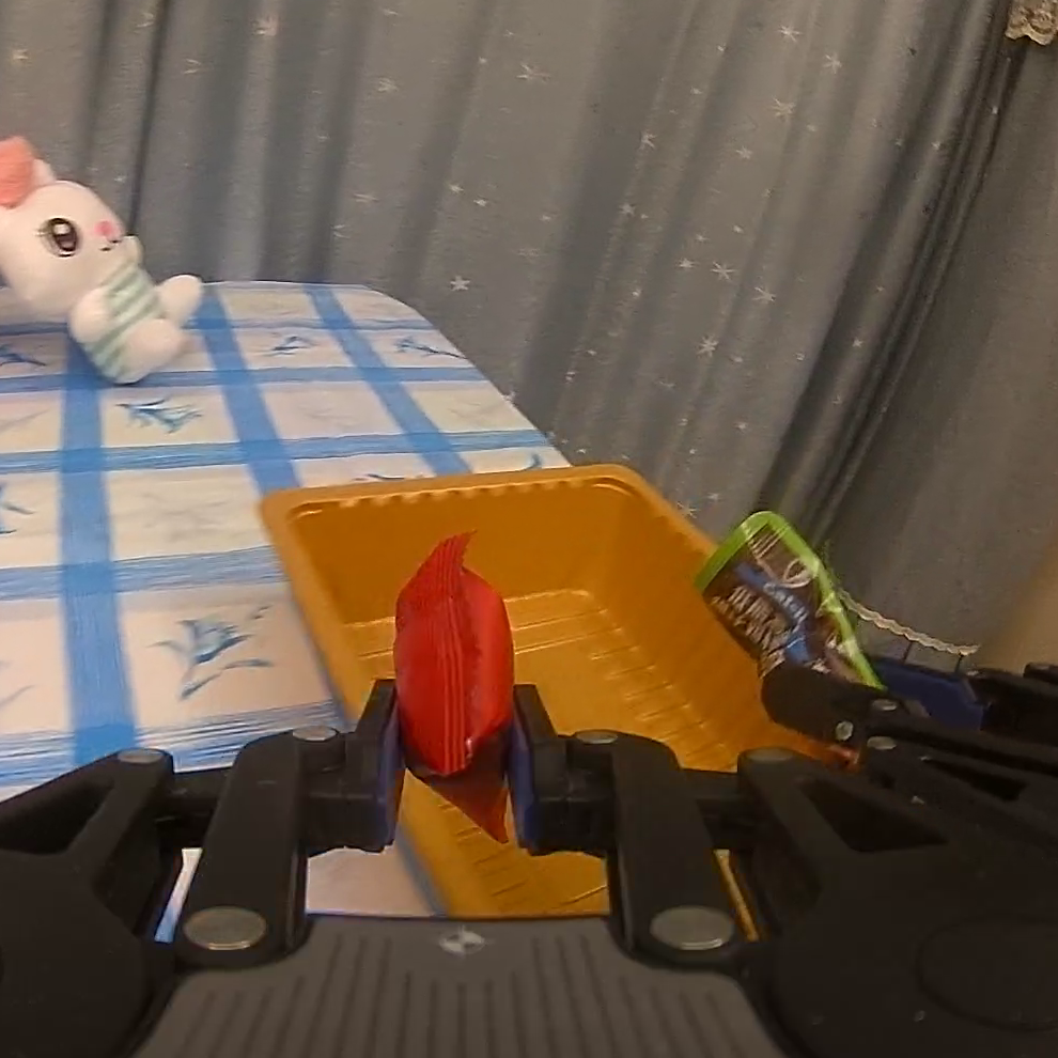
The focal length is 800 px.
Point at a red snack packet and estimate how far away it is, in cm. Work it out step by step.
Pixel: (454, 628)
Opposite edges: (397, 687), (511, 687)
Size in pixels = 511 - 397 = 114 px
True size ~ 1.9 cm
Distance = focal length * true size / size in pixels = 800 * 1.9 / 114 = 13.3 cm
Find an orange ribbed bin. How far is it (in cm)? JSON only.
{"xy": [590, 556], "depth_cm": 42.9}
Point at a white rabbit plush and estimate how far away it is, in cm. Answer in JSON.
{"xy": [67, 257], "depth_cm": 44.7}
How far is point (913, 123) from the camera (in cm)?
100.1
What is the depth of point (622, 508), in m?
0.42
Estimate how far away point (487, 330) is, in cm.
93.4
